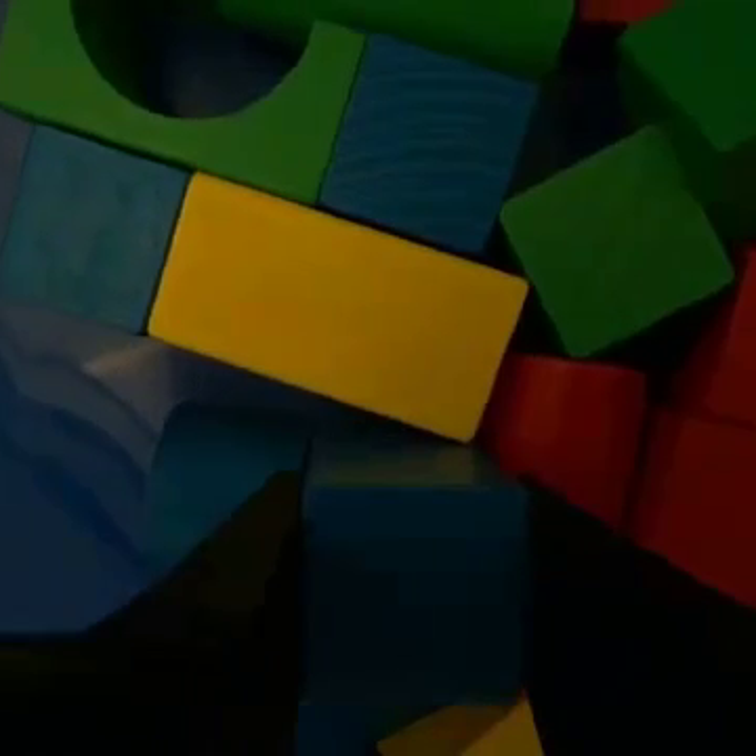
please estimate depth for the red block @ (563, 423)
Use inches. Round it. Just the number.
4
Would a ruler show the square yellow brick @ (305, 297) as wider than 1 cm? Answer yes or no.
Yes
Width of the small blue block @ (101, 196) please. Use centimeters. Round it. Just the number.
3
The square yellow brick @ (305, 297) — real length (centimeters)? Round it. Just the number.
6
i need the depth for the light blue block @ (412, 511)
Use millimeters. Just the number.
85
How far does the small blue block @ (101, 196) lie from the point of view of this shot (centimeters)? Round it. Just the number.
11
